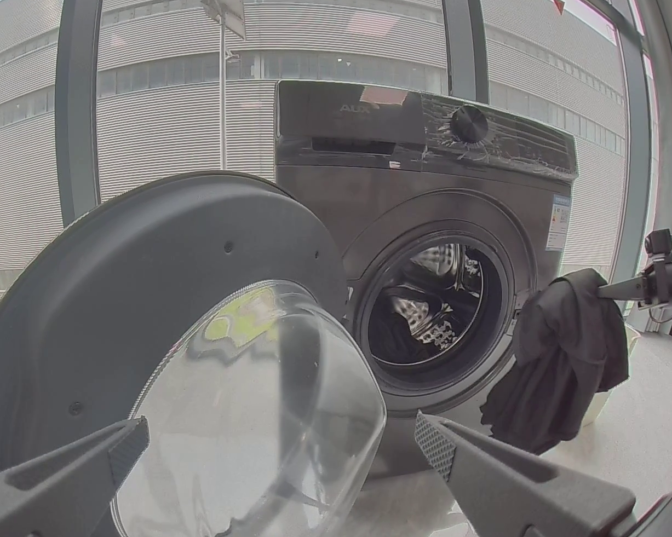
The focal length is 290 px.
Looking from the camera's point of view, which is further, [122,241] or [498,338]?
[498,338]

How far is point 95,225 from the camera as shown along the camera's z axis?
0.10 m

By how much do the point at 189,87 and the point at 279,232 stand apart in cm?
99.4

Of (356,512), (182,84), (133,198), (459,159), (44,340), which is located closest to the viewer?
(44,340)

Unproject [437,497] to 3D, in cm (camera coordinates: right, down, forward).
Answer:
(28.2, 56.1, 58.4)

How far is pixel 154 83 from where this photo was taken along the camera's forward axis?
79.5 centimetres

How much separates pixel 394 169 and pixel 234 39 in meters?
0.90

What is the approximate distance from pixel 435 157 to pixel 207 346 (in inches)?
15.82

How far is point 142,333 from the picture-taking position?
12.5 cm

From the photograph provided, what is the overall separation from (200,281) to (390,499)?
0.73 metres

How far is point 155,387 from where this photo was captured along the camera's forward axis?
0.14 meters

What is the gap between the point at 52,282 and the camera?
3.32 inches

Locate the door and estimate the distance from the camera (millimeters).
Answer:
(190,319), 156 millimeters

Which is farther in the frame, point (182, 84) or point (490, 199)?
point (182, 84)

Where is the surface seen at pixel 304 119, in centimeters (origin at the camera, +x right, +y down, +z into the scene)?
(-3.7, -20.2, 35.9)

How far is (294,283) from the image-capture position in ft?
0.88

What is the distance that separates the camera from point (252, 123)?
922mm

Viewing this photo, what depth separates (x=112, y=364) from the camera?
4.35 inches
